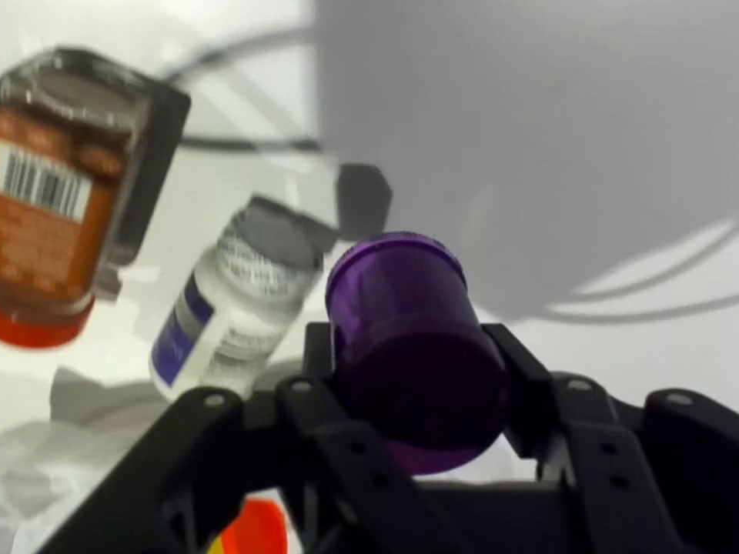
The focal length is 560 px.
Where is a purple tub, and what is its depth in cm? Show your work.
Position in the image: (402, 292)
Opposite edges: (359, 244), (458, 466)
Apparent size = sqrt((458 - 359)^2 + (466 - 244)^2) = 243 px
Physical size ≈ 6.9 cm
Depth = focal length * physical size / apparent size = 560 * 6.9 / 243 = 15.9 cm
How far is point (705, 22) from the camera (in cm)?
19.0
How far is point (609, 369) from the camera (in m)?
0.290
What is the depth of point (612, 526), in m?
0.077
